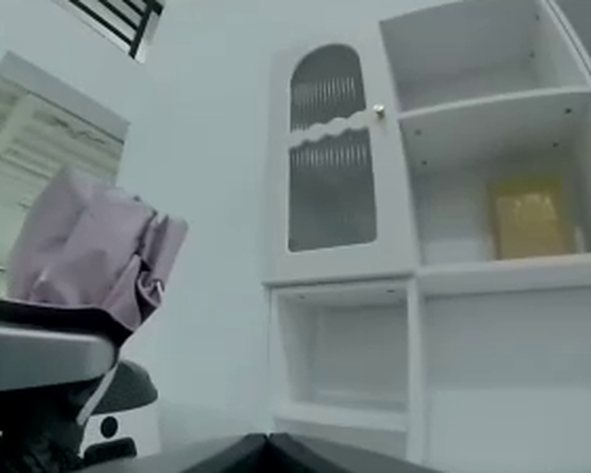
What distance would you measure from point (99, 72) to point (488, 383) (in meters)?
2.13

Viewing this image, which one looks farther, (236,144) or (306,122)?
(236,144)

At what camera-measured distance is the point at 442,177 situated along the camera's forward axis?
29.72 inches

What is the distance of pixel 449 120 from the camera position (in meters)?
0.59

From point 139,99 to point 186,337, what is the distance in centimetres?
148.1

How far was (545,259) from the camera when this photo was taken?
16.40 inches

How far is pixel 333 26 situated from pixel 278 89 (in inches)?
22.63

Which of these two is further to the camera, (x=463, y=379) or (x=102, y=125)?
(x=102, y=125)

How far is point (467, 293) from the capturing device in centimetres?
65.4

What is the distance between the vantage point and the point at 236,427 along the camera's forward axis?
80.2 cm

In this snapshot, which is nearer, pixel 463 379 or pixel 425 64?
pixel 463 379

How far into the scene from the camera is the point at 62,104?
143.0cm

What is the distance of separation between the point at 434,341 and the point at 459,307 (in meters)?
0.09

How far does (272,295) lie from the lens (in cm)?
60.1

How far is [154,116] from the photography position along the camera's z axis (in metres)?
1.55

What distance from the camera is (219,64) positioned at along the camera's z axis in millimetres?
1387

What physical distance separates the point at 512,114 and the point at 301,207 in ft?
1.48

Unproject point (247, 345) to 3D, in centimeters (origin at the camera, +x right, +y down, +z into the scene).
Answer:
(-13.8, 31.5, 87.2)

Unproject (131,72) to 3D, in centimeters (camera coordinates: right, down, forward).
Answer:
(-96.9, -103.2, 172.6)

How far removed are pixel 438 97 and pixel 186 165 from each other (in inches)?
37.35

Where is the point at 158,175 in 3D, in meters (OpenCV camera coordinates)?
(-0.607, -0.287, 1.357)

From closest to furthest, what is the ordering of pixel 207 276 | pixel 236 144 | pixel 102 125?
1. pixel 207 276
2. pixel 236 144
3. pixel 102 125

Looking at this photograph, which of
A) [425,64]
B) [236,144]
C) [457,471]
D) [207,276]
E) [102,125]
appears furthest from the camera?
[102,125]
